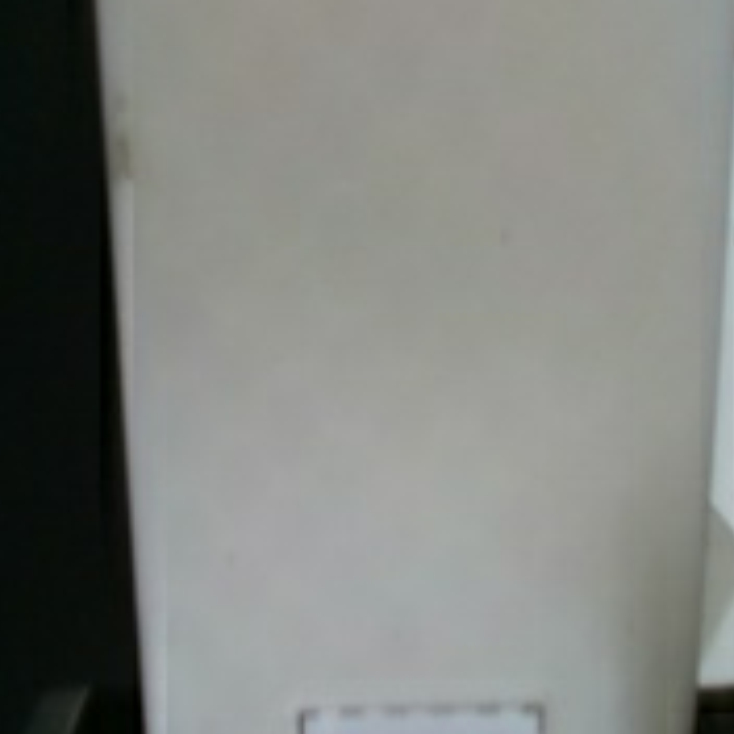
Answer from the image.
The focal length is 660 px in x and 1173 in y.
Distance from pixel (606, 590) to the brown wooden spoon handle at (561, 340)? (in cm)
Not found
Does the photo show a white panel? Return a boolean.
True
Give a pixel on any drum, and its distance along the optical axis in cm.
No drum visible
